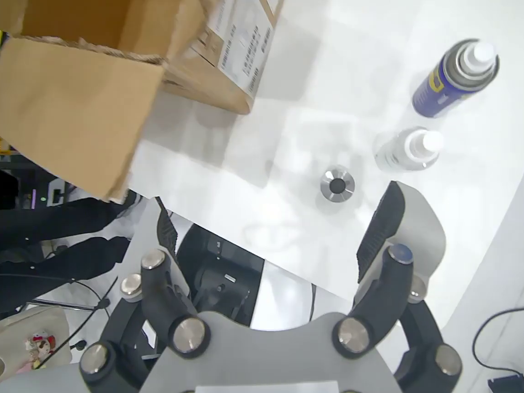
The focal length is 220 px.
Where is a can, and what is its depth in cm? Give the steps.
Pixel: (447, 84)
Endpoints: (437, 64), (470, 96)
Apparent size = sqrt((470 - 437)^2 + (96 - 64)^2) = 46 px
Actual size: about 3.9 cm
Depth = focal length * actual size / apparent size = 220 * 3.9 / 46 = 18.7 cm
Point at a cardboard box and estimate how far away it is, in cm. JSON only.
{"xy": [104, 16], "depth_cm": 35.9}
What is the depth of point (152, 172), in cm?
38.6
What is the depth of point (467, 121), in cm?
25.2
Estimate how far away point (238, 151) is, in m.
0.34
